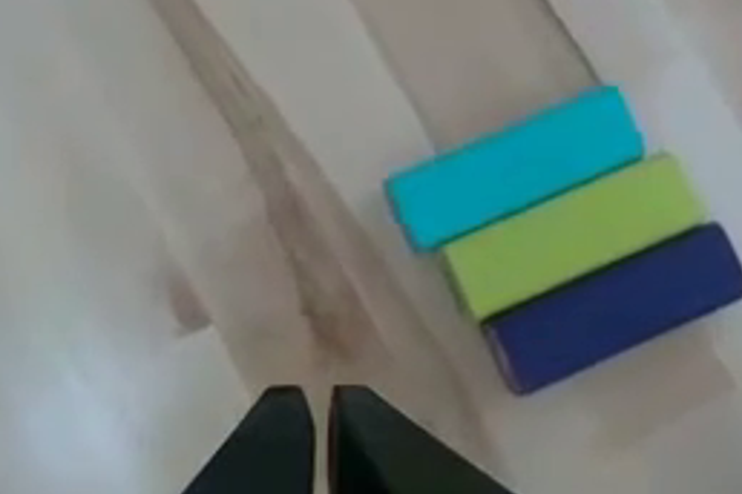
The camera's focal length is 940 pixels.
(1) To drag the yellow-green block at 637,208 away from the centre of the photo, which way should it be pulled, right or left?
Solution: right
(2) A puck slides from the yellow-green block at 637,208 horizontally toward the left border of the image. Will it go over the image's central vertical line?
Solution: yes
